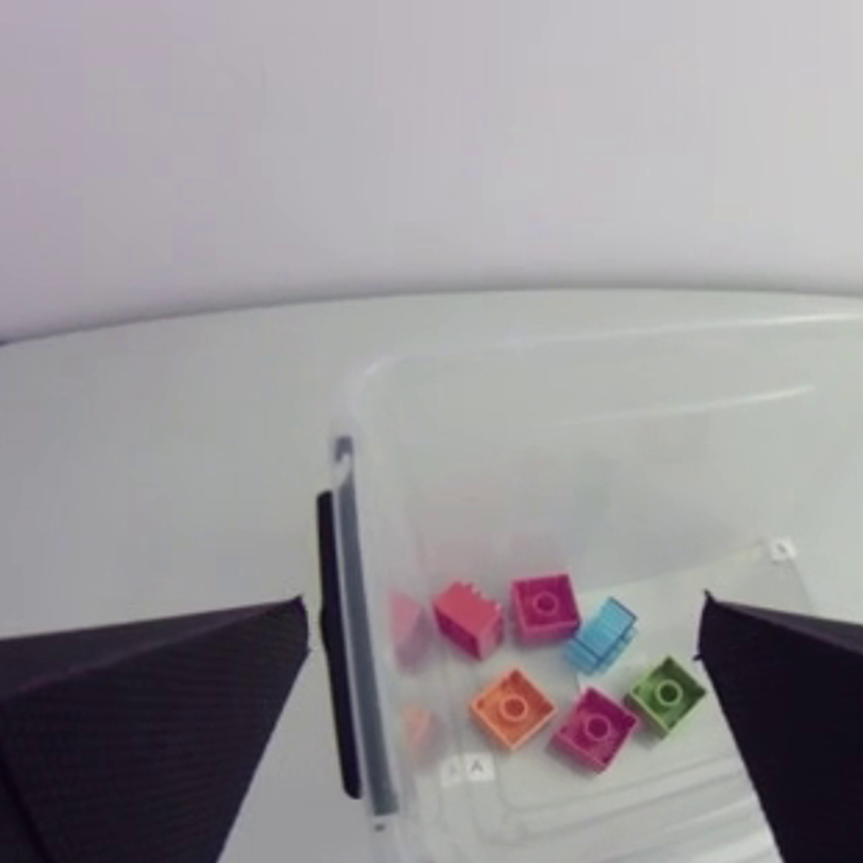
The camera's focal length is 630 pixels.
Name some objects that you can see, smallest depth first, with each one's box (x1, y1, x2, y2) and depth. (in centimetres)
1. pink toy block: [552, 688, 638, 771], 29.9 cm
2. red toy block: [472, 669, 555, 749], 30.2 cm
3. green toy block: [627, 658, 708, 735], 30.9 cm
4. pink toy block: [433, 583, 502, 660], 31.3 cm
5. blue toy block: [563, 599, 635, 674], 31.4 cm
6. pink toy block: [511, 574, 580, 644], 33.6 cm

